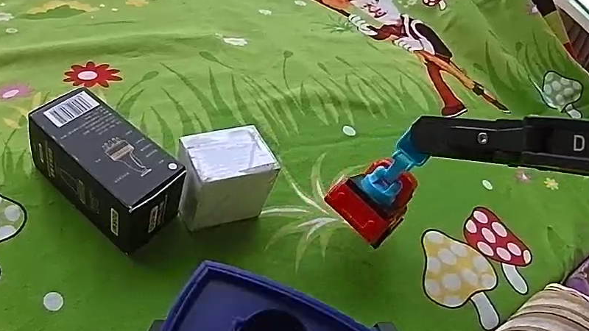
| grip width for the white cube box at (232, 170) | 48 mm |
| Euclidean distance the white cube box at (232, 170) to the black box at (121, 179) | 53 mm |
